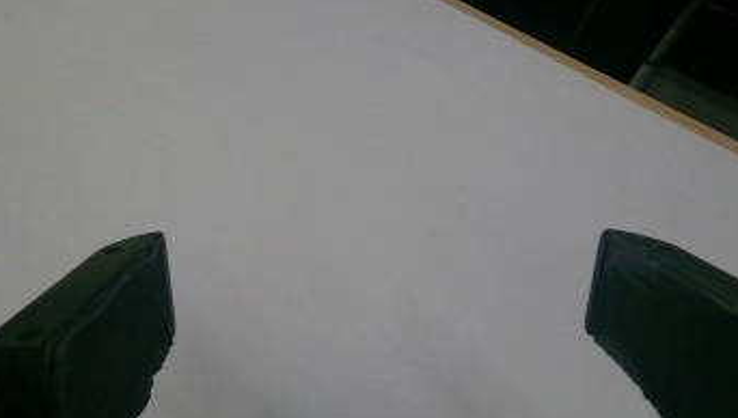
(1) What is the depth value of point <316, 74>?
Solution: 0.300 meters.
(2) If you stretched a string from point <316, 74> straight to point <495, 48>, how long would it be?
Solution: 0.193 meters.
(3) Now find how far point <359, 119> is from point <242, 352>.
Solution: 0.162 meters.
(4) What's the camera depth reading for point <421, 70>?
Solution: 0.346 meters.
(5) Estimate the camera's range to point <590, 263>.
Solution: 0.230 meters.
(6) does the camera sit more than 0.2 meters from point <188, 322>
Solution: No.
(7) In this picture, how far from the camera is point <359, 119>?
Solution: 0.272 meters.
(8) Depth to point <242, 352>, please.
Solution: 0.148 meters.
